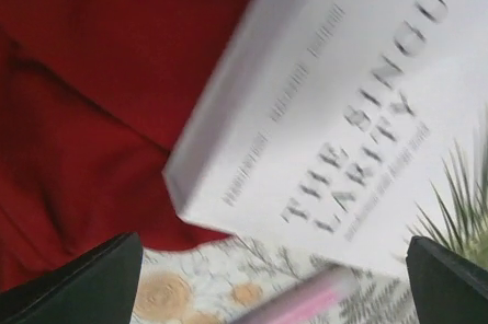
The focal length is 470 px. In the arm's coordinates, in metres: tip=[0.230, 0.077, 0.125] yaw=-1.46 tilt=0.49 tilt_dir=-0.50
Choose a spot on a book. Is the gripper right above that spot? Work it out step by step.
Book: pixel (443, 102)
Spot straight below the gripper: (240, 173)
Offset right in the image: about 0.097 m
Offset up in the image: about 0.019 m
Image right, in the arm's axes = (cos(yaw), sin(yaw)) = (cos(-1.46), sin(-1.46)) = (0.111, -0.994)
Image up, in the arm's axes = (-sin(yaw), cos(yaw)) = (0.994, 0.111)
Move = offset right * image right + offset up * image up = 0.097 * (0.111, -0.994) + 0.019 * (0.994, 0.111) = (0.030, -0.094) m
New position = tip + move = (0.230, 0.077) + (0.030, -0.094) = (0.260, -0.017) m
Distance to move = sqrt(0.030^2 + (-0.094)^2) = 0.099 m
Lined up (within 0.02 m)? 0.099 >= 0.02, so no
